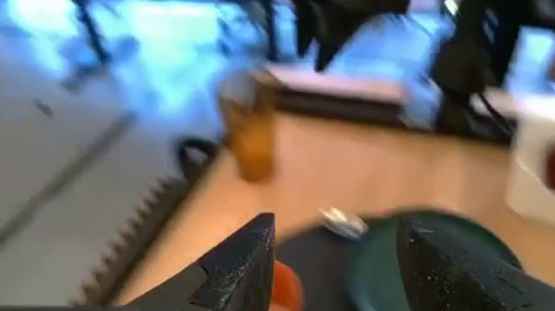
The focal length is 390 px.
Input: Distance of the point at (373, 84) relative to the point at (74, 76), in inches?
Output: 106.1 in
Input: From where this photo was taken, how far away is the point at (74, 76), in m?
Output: 2.882 m
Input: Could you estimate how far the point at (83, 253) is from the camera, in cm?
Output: 163.4 cm
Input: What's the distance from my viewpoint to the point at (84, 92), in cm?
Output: 269.3 cm
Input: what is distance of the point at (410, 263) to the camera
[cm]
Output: 9.3 cm
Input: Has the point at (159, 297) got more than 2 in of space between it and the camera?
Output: yes
